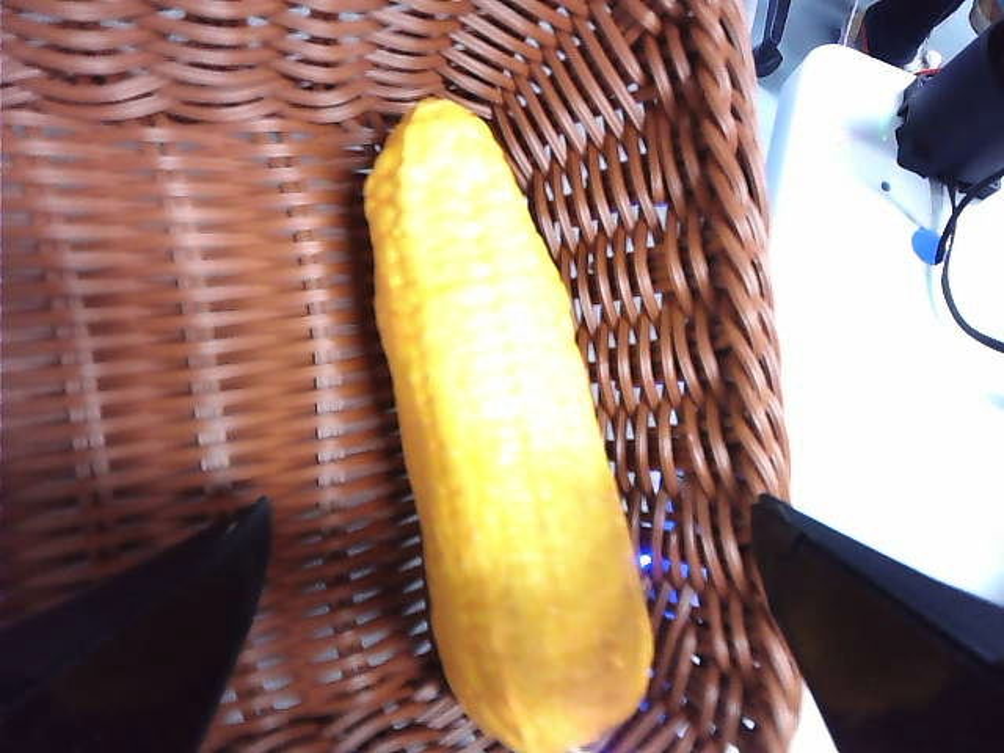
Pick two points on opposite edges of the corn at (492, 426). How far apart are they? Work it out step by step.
Actual size ≈ 4.2 cm
Opposite edges: (404, 447), (592, 403)
Apparent size = √((592 - 404)² + (447 - 403)²) = 193 px
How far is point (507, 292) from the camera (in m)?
0.149
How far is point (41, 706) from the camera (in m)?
0.072
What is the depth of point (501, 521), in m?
0.139
